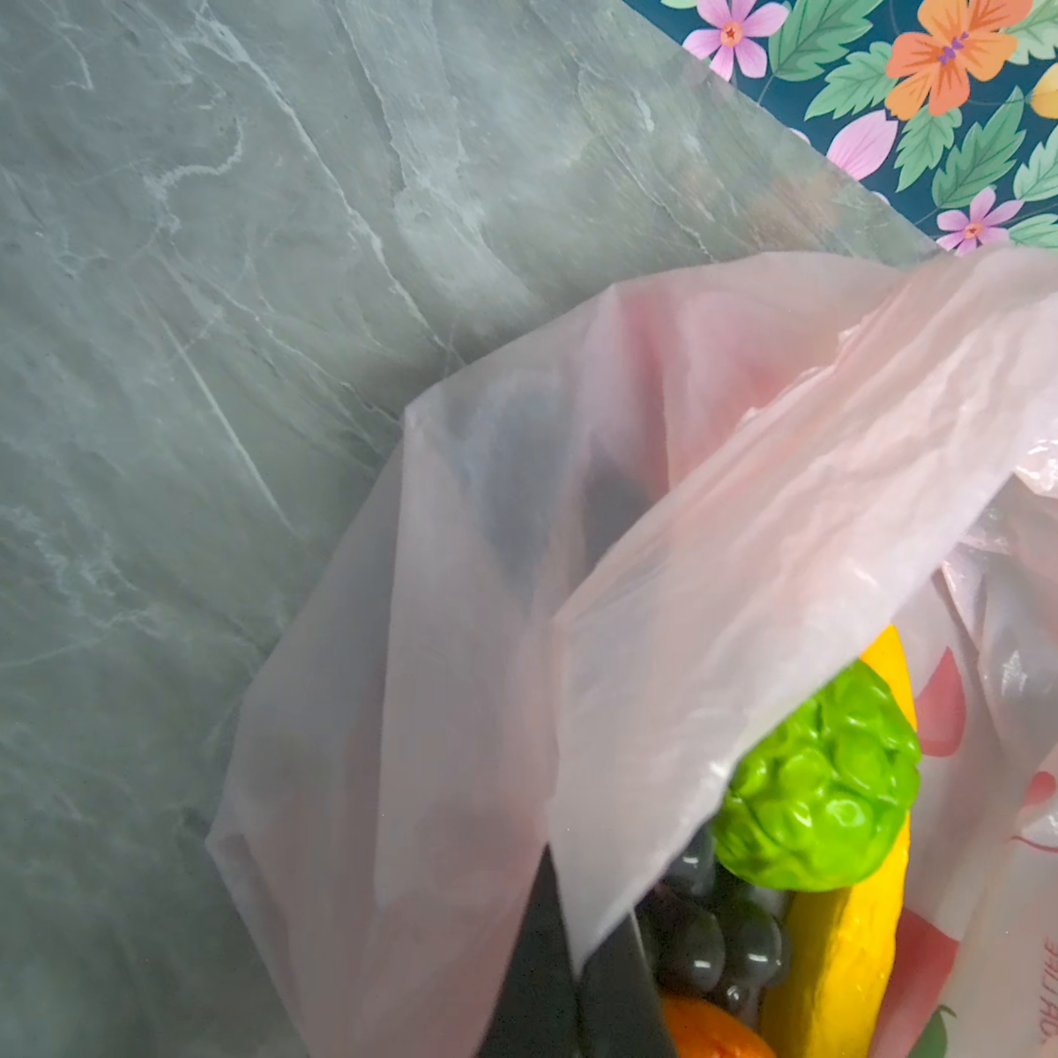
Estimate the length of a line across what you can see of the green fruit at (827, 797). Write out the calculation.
Physical size ≈ 6.0 cm
Edge pixels: (737, 875), (910, 727)
Size in the image = √((910 - 737)² + (875 - 727)²) = 228 px
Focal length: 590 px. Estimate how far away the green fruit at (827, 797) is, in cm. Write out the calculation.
Distance from the camera = focal length · physical size / size in the image = 590 · 6.0 / 228 = 15.5 cm
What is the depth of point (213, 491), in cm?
15.5
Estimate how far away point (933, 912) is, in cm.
22.4
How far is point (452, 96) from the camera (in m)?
0.24
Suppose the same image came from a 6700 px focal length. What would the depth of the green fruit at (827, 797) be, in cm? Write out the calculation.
Distance from the camera = focal length · physical size / size in the image = 6700 · 6.0 / 228 = 176.3 cm
